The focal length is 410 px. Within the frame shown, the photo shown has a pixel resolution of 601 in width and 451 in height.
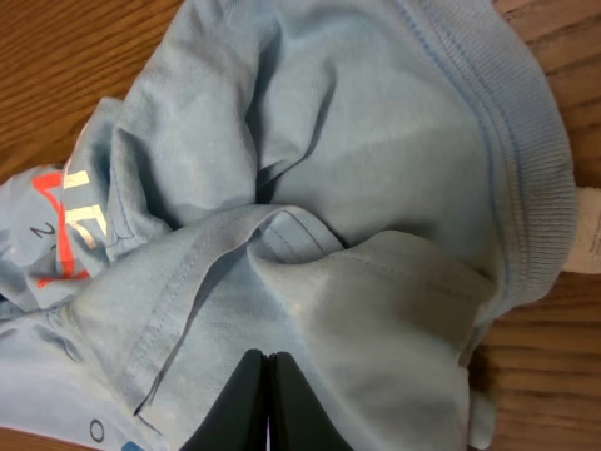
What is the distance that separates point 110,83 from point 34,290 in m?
0.116

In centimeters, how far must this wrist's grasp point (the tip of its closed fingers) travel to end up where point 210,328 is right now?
6.4

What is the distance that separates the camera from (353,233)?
0.553 feet

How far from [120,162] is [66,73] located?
9.8 cm

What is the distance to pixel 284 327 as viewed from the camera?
6.14 inches

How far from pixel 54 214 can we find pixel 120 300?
0.315 ft

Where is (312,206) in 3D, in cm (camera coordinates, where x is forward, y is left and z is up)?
(17.2, -0.5, 0.8)

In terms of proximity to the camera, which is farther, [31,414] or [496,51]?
[31,414]

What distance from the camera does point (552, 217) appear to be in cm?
12.6

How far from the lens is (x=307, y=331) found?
0.136 meters

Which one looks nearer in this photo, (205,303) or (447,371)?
(447,371)

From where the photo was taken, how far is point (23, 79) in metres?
0.215

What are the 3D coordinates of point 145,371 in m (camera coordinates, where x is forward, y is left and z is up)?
(0.157, 0.062, -0.058)

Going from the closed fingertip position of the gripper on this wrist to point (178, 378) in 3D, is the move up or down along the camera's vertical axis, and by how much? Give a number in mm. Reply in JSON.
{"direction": "down", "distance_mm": 25}

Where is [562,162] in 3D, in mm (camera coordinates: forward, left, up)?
(127, -78, 19)

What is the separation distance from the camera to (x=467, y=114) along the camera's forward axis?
14.5 centimetres

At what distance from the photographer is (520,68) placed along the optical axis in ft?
0.432

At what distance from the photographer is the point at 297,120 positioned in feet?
0.507

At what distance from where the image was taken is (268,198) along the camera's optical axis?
0.576ft

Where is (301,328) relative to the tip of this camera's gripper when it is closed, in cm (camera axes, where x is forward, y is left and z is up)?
(4.5, -0.8, -0.1)

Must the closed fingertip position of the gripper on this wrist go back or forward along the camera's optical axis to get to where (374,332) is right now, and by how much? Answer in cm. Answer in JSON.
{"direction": "forward", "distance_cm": 3.1}

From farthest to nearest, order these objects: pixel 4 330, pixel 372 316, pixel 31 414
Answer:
1. pixel 31 414
2. pixel 4 330
3. pixel 372 316

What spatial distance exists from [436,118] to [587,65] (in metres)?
0.044

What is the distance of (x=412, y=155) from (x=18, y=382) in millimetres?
313

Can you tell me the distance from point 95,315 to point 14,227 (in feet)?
0.348

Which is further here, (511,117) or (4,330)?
(4,330)

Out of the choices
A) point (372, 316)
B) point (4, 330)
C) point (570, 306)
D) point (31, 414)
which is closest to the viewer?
point (372, 316)
